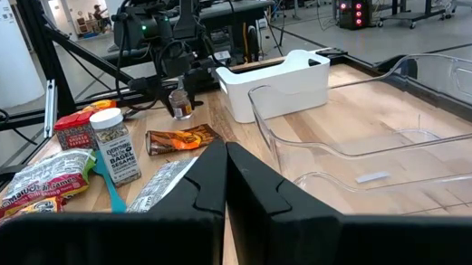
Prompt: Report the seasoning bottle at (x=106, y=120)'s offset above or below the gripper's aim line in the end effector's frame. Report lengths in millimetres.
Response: Down 107 mm.

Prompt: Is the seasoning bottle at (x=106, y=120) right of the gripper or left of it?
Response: Left.

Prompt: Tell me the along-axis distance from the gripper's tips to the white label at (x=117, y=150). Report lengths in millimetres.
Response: 276 mm.

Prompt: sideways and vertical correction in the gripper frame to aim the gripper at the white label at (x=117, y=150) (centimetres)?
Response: Left 13 cm, then down 16 cm.

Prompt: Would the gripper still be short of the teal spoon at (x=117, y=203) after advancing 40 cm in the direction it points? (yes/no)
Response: No.

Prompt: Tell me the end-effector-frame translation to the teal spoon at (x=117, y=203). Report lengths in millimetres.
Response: Left 121 mm, then down 209 mm, then forward 227 mm.

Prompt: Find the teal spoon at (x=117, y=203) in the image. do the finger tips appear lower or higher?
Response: Higher.

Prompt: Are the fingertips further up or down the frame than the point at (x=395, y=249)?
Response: Up.

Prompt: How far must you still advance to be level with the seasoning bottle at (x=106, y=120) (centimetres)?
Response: 27 cm.

